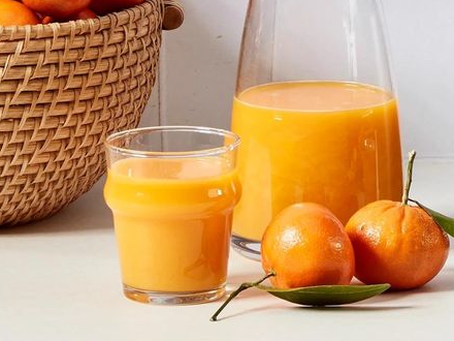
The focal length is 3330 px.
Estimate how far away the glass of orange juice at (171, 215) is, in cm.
204.0
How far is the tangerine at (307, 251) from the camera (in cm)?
204.1
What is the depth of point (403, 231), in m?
2.069
